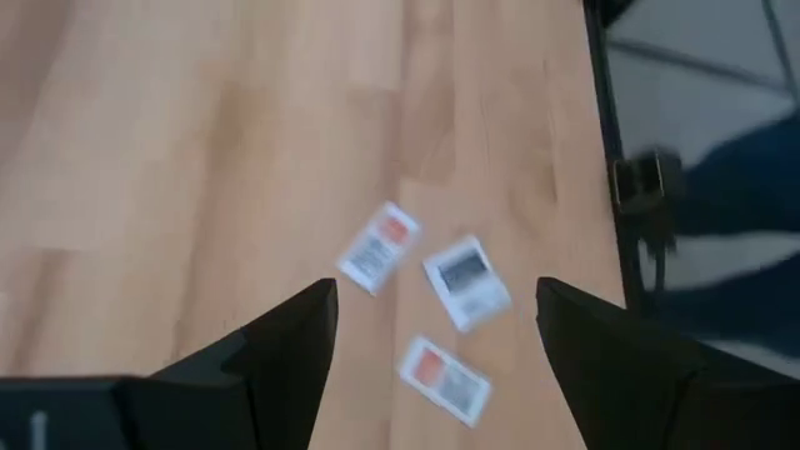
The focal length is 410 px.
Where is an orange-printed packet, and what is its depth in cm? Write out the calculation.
Position in the image: (454, 386)
Opposite edges: (406, 356), (484, 406)
Apparent size = sqrt((484 - 406)**2 + (406 - 356)**2) = 93 px
True size ~ 6.5 cm
Distance = focal length * true size / apparent size = 410 * 6.5 / 93 = 28.7 cm
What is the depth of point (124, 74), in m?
0.289
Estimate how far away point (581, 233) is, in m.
0.344
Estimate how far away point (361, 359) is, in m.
0.271
